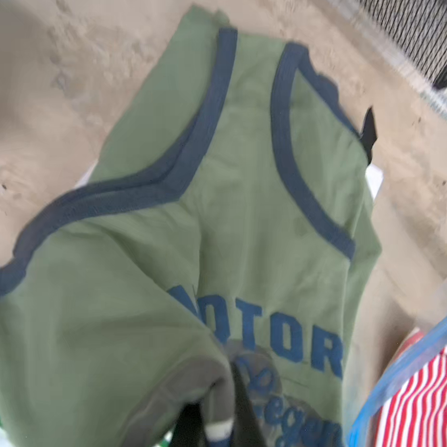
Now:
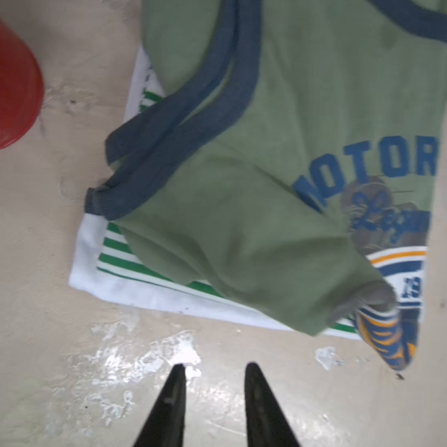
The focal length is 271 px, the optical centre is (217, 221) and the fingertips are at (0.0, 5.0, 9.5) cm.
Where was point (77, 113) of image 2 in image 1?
[3, 198]
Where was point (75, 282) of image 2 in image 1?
out of view
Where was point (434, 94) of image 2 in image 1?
[337, 294]
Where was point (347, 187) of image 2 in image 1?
[230, 342]
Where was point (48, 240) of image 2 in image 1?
out of view
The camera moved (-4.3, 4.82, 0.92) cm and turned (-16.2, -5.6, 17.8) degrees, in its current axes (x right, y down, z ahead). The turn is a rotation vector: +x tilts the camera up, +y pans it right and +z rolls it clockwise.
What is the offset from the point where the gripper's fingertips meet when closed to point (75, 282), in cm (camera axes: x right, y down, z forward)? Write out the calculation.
In image 1: out of view, so can't triangulate
Depth ~ 18.3 cm
Right of the camera ~ -9.6 cm
Down from the camera ~ 3.8 cm
From the fingertips = (right, down, depth) - fingertips = (-9.6, 3.8, 18.3) - (0.0, 5.0, 9.5) = (-9.6, -1.2, 8.8) cm
Between the fingers? no
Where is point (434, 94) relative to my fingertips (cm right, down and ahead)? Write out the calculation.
In image 1: (337, 294)
Lens distortion: small, but non-square pixels can throw off triangulation
Depth ~ 19.2 cm
Right of the camera ~ 15.5 cm
Down from the camera ~ -8.5 cm
From the fingertips = (right, down, depth) - fingertips = (15.5, -8.5, 19.2) - (0.0, 5.0, 9.5) = (15.5, -13.5, 9.7) cm
Between the fingers? no
